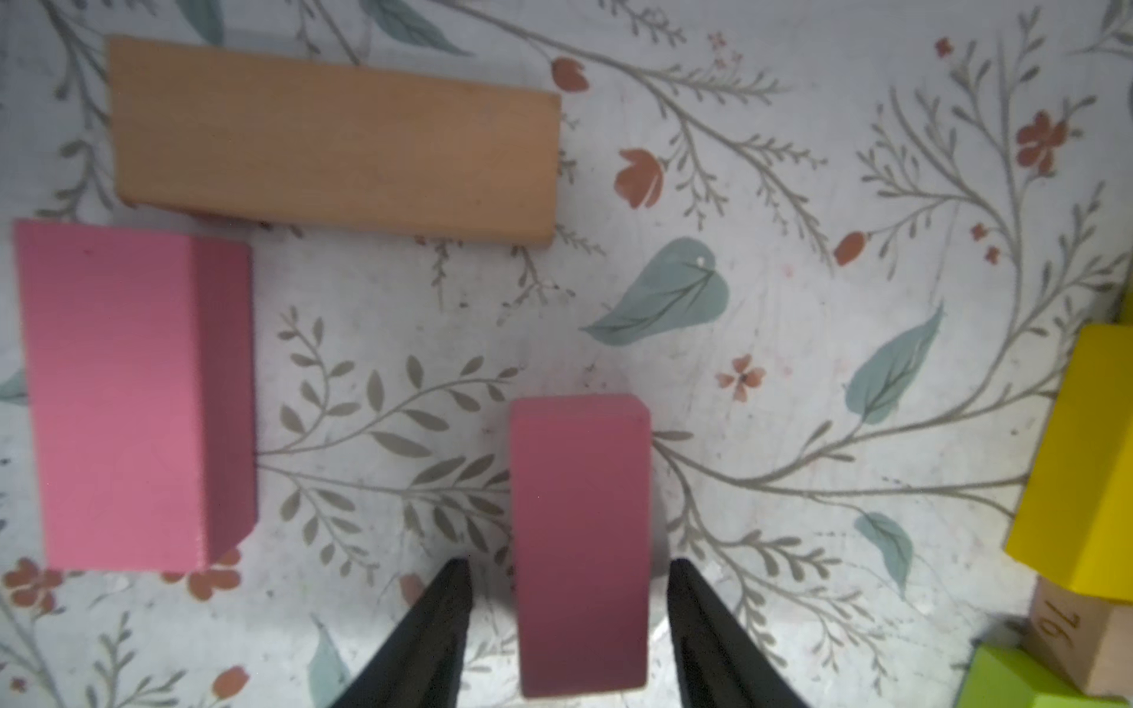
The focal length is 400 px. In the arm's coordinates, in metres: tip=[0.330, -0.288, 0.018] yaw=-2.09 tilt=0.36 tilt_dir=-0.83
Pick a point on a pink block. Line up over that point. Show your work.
Pink block: pixel (136, 303)
Spot straight below the gripper: (566, 577)
Gap right in the image ≈ -0.077 m
Gap up in the image ≈ 0.063 m
Image right, in the arm's axes = (cos(yaw), sin(yaw)) = (cos(-2.09), sin(-2.09)) = (-0.496, -0.868)
Image up, in the arm's axes = (-sin(yaw), cos(yaw)) = (0.868, -0.496)
Move = gap right × image right + gap up × image up = -0.077 × (-0.496, -0.868) + 0.063 × (0.868, -0.496) = (0.093, 0.036) m
Target = tip + move = (0.330, -0.288) + (0.093, 0.036) = (0.423, -0.252) m
Length of the move = √(0.093² + 0.036²) = 0.100 m
Lined up already (within 0.02 m)? 0.100 ≥ 0.02, so no
